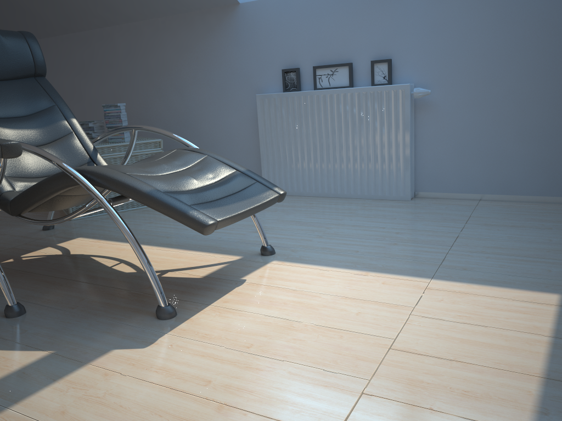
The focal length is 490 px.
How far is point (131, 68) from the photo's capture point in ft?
14.8

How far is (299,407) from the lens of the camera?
4.06 ft

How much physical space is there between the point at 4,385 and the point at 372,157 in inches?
105

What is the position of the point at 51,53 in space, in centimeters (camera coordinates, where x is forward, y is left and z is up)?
(496, 233, 160)

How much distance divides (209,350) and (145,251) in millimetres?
1231

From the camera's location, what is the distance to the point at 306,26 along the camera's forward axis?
3602 millimetres

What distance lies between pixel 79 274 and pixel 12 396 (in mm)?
1025

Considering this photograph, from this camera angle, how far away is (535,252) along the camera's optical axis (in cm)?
223

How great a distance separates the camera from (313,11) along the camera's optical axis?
3.55 meters

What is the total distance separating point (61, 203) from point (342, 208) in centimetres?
179

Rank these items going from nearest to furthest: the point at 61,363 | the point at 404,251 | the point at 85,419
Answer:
the point at 85,419 < the point at 61,363 < the point at 404,251

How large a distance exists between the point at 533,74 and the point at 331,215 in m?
1.50

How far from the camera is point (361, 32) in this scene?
342 cm

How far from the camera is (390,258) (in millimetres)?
2282

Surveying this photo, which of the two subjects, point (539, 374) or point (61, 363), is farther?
point (61, 363)

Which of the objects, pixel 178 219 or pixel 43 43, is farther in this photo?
pixel 43 43

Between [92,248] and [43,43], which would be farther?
[43,43]

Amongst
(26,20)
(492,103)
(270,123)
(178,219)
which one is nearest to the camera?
(178,219)

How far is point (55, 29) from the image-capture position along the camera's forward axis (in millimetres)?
4743

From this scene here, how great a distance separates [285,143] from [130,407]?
8.95ft

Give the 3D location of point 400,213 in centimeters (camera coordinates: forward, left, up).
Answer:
(309, -76, -2)

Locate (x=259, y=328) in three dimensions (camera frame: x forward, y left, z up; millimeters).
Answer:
(1679, 73, -406)

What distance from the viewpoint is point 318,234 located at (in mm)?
2743
